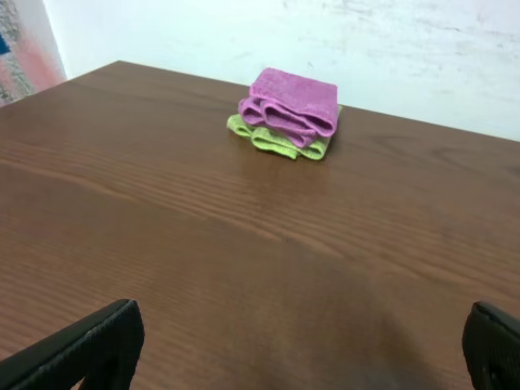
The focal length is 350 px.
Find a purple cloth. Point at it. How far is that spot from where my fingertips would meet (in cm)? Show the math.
Where the fingertips would meet: at (296, 319), depth ≈ 9.5 cm
Purple cloth: at (291, 104), depth ≈ 42.5 cm
Forward = object depth − fingertip depth = 42.5 − 9.5 = 33.0 cm
Right of the fingertips ≈ -0.9 cm
Down from the fingertips ≈ -14.3 cm
Distance = √(forward² + right² + down²) = √(33.0² + (-0.9)² + (-14.3)²) = 36.0 cm
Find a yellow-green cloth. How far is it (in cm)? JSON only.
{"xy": [268, 140], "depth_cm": 44.2}
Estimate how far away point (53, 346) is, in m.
0.07
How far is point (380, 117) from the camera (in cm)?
58.6
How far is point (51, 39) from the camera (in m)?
0.77
